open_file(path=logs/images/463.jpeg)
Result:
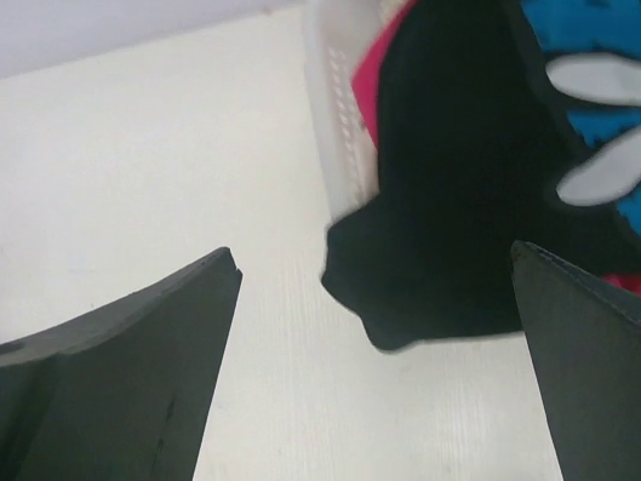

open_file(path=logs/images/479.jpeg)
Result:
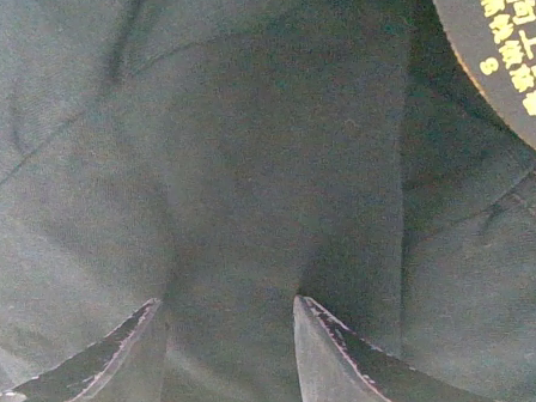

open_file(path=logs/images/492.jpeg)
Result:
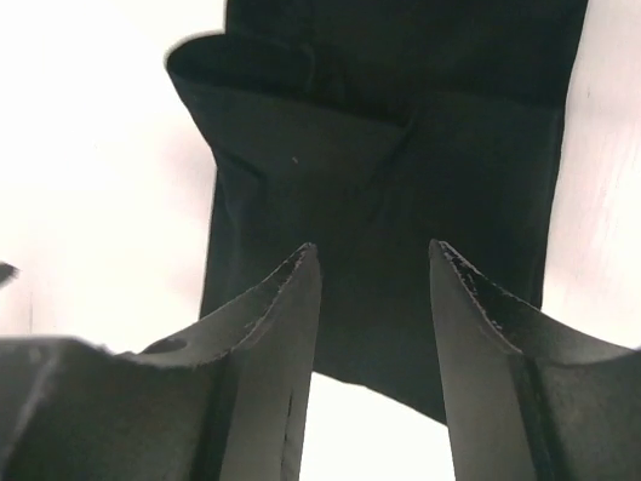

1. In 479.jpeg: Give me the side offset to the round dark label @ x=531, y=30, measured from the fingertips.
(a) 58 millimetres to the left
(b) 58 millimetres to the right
b
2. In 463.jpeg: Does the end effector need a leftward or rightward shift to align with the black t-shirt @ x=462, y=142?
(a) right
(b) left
a
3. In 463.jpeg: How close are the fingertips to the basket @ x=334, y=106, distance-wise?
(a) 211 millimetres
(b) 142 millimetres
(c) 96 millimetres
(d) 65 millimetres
a
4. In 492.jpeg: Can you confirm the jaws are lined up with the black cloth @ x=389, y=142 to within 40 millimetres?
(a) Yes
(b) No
b
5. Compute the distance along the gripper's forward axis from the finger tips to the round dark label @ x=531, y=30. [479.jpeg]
7 millimetres
